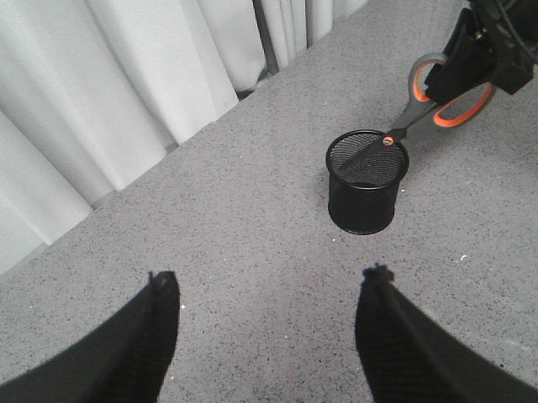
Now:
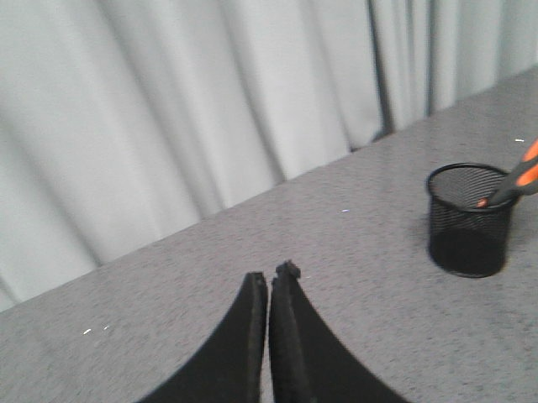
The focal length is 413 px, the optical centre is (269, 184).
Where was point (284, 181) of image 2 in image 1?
[177, 147]
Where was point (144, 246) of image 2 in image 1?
[33, 255]
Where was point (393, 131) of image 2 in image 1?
[278, 69]
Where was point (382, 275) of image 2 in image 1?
[293, 244]
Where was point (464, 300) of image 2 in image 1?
[365, 256]
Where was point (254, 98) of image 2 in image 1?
[123, 67]
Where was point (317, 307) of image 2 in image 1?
[239, 291]
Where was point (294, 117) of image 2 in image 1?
[175, 81]
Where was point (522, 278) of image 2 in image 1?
[409, 225]
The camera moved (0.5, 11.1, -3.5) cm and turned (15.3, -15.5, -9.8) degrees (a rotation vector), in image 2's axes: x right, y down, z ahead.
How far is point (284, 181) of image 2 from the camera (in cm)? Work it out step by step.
Same point in image 1: (177, 147)
Lens distortion: small
With the camera's turn undone = (177, 147) rotated by (-15.3, 15.5, 9.8) degrees = (288, 252)
Parallax in y = 252 - 181 = 71 px
Pixels from centre = 252 - 184 = 68 px
Depth = (focal length * move down - pixels from centre * move ahead) / parallax = (413 * 11.1 - 68 * (-3.5)) / 71 = (4584.3 - (-238)) / 71 = 4822.3 / 71 = 67.9 cm
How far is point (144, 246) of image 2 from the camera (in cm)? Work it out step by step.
Same point in image 1: (33, 255)
Lens distortion: small
With the camera's turn undone = (33, 255) rotated by (-15.3, 15.5, 9.8) degrees = (137, 330)
Parallax in y = 330 - 246 = 84 px
Pixels from centre = 330 - 184 = 146 px
Depth = (focal length * move down - pixels from centre * move ahead) / parallax = (413 * 11.1 - 146 * (-3.5)) / 84 = (4584.3 - (-511)) / 84 = 5095.3 / 84 = 60.7 cm
